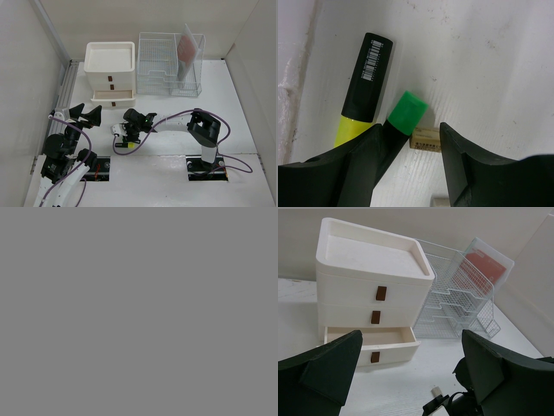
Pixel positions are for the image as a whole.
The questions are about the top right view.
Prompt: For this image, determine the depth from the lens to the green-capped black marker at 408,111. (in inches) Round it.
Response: 6 in.

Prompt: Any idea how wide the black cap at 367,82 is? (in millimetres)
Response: 25 mm.

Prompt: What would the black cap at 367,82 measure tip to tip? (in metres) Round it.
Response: 0.07 m.

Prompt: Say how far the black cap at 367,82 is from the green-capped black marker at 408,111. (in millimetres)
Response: 42 mm.

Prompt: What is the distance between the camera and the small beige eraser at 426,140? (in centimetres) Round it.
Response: 15 cm.

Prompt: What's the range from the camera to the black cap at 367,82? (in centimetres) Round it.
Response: 14 cm.

